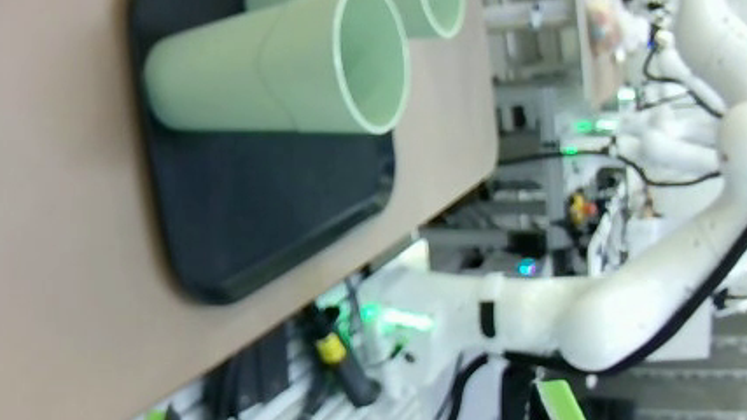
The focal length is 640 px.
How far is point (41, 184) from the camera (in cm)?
35.0
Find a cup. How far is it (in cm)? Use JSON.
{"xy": [314, 63], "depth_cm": 32.6}
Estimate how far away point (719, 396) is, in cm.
368.0
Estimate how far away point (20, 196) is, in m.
0.337
